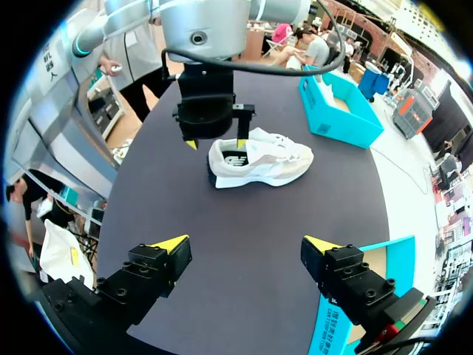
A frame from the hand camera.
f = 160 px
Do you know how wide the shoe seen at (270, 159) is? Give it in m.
~0.13 m

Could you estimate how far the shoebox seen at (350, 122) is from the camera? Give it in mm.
~430 mm

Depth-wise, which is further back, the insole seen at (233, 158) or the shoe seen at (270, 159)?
the insole

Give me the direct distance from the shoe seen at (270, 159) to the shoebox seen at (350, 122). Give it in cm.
~37 cm

